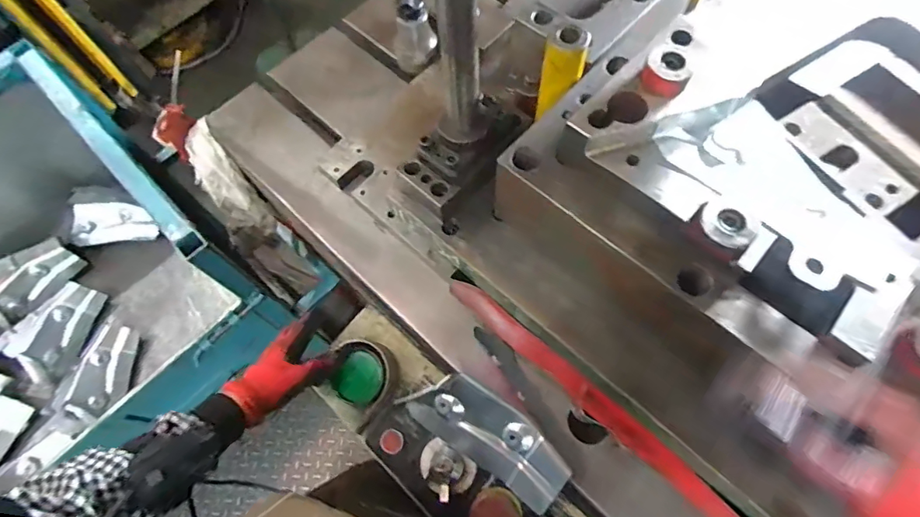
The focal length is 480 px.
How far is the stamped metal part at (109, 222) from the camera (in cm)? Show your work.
Edges: (70, 232), (159, 227)
Physical size ≈ 21.4 cm
Size in pixels = √((159 − 70)² + (232 − 227)²) = 89 px
Depth = focal length × physical size ÷ size in pixels = 480 × 21.4 ÷ 89 = 115.4 cm
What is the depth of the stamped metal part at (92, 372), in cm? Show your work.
Edges: (134, 329), (75, 416)
Physical size ≈ 22.8 cm
Size in pixels = √((134 − 75)² + (416 − 329)²) = 105 px
Depth = focal length × physical size ÷ size in pixels = 480 × 22.8 ÷ 105 = 104.2 cm
